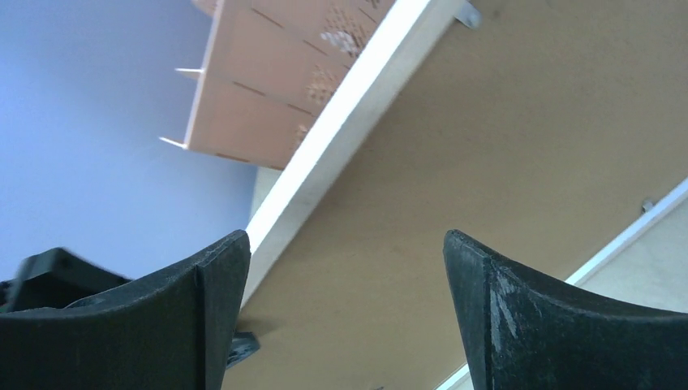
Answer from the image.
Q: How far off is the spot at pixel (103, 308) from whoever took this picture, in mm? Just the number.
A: 68
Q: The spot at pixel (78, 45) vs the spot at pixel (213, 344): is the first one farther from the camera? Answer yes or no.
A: Yes.
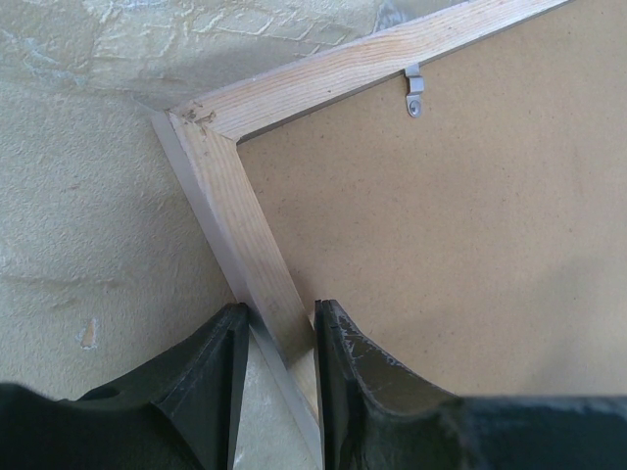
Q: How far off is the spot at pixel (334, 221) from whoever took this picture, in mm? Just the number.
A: 170
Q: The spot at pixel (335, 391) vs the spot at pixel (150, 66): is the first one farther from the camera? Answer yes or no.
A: No.
